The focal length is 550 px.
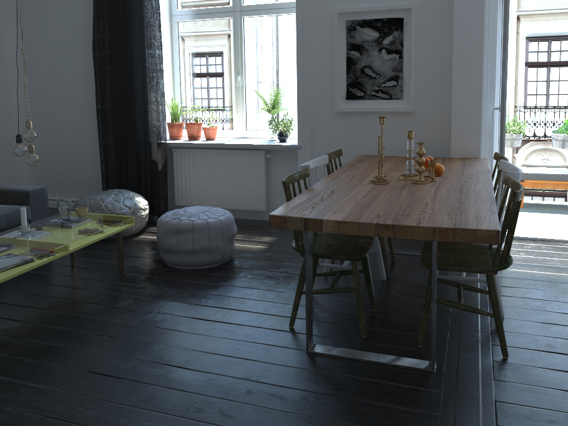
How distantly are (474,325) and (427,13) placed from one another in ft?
8.56

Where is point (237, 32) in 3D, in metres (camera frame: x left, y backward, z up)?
(0.47, -5.45, 1.85)

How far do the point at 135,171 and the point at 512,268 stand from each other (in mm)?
3561

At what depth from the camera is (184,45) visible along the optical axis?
18.7ft

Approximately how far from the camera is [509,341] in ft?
9.62

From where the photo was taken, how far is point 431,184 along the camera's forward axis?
331 centimetres

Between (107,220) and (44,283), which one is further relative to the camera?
(107,220)

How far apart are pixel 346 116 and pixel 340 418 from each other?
3036 mm

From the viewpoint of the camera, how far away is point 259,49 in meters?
5.44

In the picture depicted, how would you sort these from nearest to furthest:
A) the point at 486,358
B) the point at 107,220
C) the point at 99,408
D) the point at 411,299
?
the point at 99,408 → the point at 486,358 → the point at 411,299 → the point at 107,220

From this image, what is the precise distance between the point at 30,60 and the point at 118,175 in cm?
169

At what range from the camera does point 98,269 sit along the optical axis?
408 cm

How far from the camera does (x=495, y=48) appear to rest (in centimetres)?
429

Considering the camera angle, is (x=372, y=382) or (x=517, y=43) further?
(x=517, y=43)

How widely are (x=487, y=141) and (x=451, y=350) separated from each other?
2223 millimetres

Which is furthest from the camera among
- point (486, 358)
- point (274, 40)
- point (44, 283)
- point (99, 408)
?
point (274, 40)

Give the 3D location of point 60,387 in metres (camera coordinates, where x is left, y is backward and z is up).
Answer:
(1.00, -2.54, -0.78)

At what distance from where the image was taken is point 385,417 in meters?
2.31

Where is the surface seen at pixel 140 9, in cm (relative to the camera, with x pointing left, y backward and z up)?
(139, -509, 196)

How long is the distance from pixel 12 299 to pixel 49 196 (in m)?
2.81

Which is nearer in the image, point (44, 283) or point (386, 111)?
point (44, 283)

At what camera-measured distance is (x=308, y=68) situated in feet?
15.8

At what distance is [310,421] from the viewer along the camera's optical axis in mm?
2291
